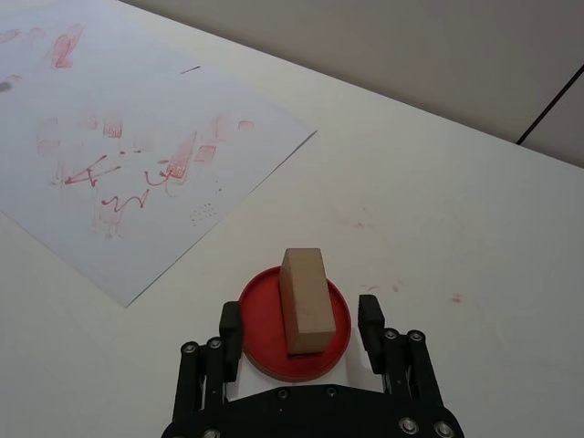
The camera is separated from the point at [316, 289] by 19 centimeters.
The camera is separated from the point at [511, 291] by 26 centimeters.
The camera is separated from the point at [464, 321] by 24 centimeters.
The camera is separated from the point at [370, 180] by 30 centimeters.
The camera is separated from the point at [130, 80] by 32 centimeters.
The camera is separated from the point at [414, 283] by 25 centimeters.
